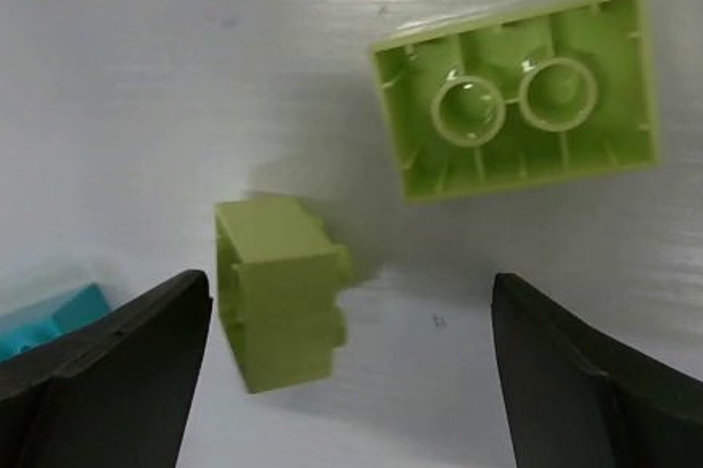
Query: The length of the small lime-green plastic brick at 280,291 is what in centimeters? Digits only.
Result: 4.4
Query: How far away from the viewer does the larger lime-green plastic brick at 520,95 sit in centimeters? Digits only.
Result: 11.2
Query: Can you estimate how wide the small lime-green plastic brick at 280,291 actually is in centimeters? Digits only.
Result: 2.7
Query: what depth is the small lime-green plastic brick at 280,291 at
[centimeters] Digits only.
Result: 12.6
